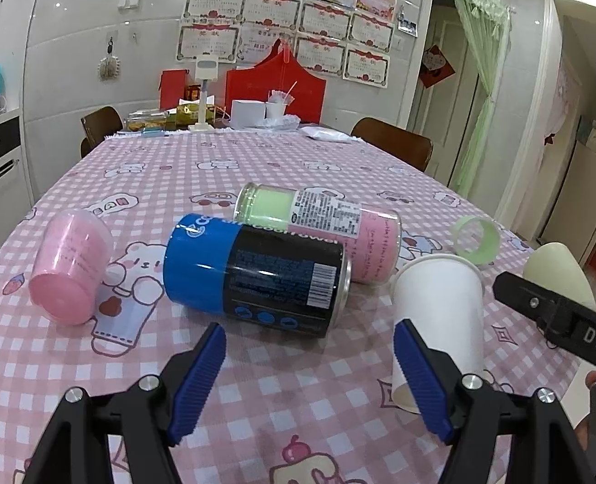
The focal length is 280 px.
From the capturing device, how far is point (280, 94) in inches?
34.71

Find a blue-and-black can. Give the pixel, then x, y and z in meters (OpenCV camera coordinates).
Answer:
(256,276), at (-0.023, 0.019, 0.156)

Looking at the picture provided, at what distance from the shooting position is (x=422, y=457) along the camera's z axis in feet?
0.37

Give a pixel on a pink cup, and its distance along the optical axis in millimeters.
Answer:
(69,267), 138 millimeters

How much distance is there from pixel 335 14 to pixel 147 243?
1.43m

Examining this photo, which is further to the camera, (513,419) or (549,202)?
(549,202)

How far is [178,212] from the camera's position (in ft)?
1.03

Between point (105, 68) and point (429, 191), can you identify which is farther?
point (105, 68)

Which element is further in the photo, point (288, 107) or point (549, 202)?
point (549, 202)

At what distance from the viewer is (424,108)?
2.07 metres

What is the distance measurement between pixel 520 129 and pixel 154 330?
2.40m

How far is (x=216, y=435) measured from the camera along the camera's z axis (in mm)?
118

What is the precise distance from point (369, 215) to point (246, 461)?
189 millimetres

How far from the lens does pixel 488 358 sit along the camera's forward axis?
180mm

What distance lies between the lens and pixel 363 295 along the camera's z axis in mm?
234

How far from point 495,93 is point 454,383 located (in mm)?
2456

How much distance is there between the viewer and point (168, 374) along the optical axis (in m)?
0.07

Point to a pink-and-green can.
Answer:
(320, 232)

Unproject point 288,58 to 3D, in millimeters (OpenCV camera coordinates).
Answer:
(-45, -725, 946)

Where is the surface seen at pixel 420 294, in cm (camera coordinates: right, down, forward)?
(7.5, 3.2, 16.0)

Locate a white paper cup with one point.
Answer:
(440, 312)
